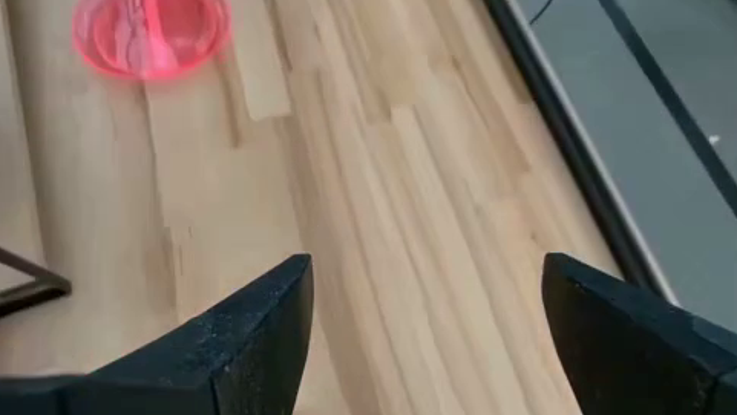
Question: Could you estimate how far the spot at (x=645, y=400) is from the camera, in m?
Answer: From the lens, the spot at (x=645, y=400) is about 0.07 m away.

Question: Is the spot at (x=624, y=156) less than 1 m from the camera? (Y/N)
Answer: N

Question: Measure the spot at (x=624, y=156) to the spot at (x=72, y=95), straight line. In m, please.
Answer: Straight-line distance, the spot at (x=624, y=156) to the spot at (x=72, y=95): 1.48 m.

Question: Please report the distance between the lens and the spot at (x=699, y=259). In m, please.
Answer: The distance between the camera and the spot at (x=699, y=259) comes out to 1.38 m.

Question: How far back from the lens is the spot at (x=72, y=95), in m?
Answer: The depth of the spot at (x=72, y=95) is 0.49 m.

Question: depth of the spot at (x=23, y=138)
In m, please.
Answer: Relative to the camera, the spot at (x=23, y=138) sits at a depth of 0.42 m.

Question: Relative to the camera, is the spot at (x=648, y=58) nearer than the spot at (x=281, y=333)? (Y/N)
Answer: N

